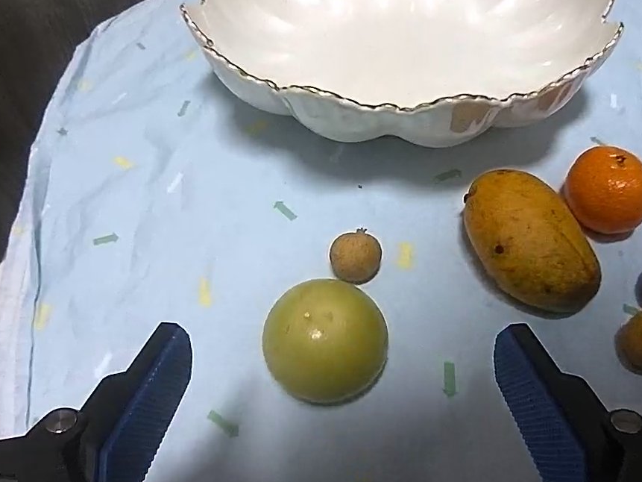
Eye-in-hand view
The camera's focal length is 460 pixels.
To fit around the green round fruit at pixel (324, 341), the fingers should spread 5 centimeters.
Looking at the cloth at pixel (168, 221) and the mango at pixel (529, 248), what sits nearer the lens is the mango.
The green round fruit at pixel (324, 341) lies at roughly 15 centimeters from the camera.
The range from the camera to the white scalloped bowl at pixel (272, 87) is 20 centimeters.
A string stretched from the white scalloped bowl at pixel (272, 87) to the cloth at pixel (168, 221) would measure 9 centimeters.
